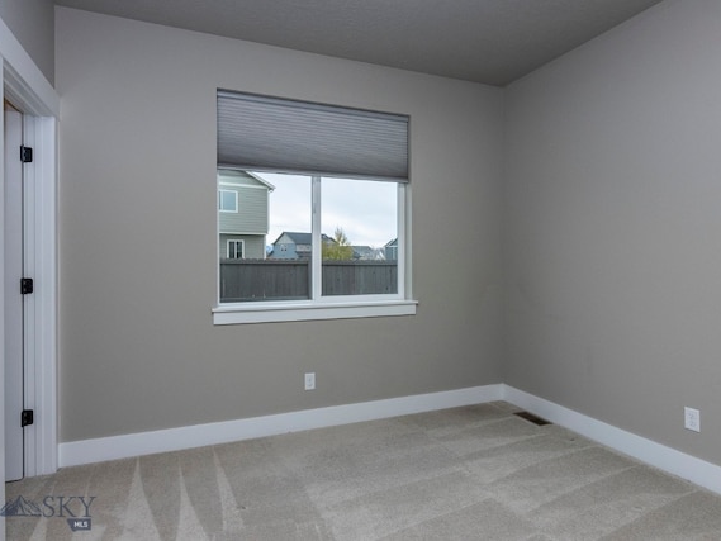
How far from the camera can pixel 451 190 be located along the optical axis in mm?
3584

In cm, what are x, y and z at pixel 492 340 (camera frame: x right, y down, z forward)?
(113, 60, 376)

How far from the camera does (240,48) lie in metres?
2.88

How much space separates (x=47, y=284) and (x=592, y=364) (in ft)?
11.3

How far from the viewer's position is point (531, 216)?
3492mm

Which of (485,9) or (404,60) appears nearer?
(485,9)

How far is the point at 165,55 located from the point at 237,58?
45 centimetres

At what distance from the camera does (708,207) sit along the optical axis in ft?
7.73

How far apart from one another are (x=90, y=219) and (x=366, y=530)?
2308 mm

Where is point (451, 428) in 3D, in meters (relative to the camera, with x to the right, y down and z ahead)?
(0.65, 1.14, 3.14)

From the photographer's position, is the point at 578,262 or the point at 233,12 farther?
the point at 578,262

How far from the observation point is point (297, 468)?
253 cm

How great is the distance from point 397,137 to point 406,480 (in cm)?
243

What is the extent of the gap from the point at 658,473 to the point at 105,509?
2.97m

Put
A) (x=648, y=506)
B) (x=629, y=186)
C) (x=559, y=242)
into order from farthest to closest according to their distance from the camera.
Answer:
(x=559, y=242), (x=629, y=186), (x=648, y=506)

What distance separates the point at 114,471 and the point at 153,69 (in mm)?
2442

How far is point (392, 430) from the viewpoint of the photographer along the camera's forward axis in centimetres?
311

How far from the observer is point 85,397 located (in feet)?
8.46

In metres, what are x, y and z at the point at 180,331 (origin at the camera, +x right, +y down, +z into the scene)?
(-1.17, 0.40, 2.78)

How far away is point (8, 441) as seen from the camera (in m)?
2.36

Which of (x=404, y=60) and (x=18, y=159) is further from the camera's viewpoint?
(x=404, y=60)

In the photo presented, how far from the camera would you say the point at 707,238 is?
236 cm

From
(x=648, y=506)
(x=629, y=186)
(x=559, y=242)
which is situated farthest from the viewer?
(x=559, y=242)
